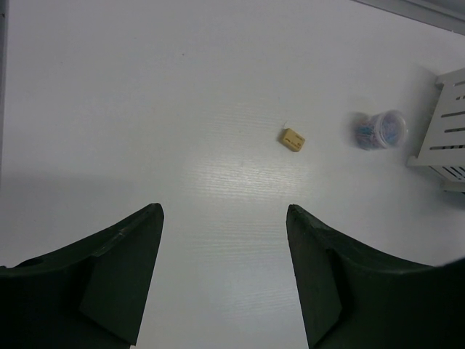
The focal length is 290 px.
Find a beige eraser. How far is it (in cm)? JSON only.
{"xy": [291, 139], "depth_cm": 41.5}
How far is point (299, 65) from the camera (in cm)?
42.9
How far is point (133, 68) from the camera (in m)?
0.354
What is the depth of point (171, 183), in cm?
37.2
